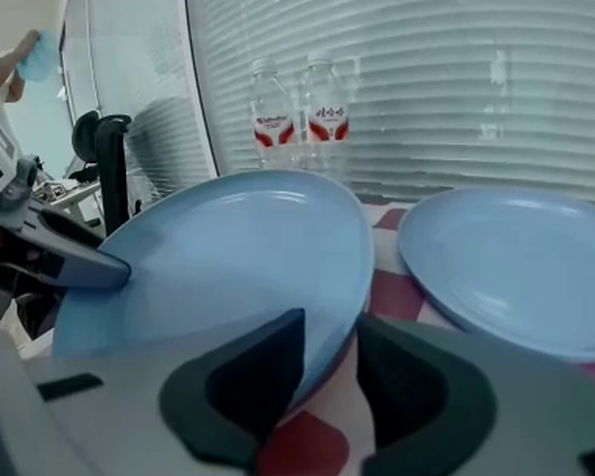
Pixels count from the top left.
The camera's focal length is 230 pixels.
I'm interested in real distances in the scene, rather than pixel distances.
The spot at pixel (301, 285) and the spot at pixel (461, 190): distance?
23.2 cm
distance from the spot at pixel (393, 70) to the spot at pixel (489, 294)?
30.7 cm
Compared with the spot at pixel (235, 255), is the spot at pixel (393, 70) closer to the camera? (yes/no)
no
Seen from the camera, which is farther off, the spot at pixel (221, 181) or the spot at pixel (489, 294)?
the spot at pixel (221, 181)
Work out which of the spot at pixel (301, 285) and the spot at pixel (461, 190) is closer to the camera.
the spot at pixel (301, 285)
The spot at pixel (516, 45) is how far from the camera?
15.1 cm
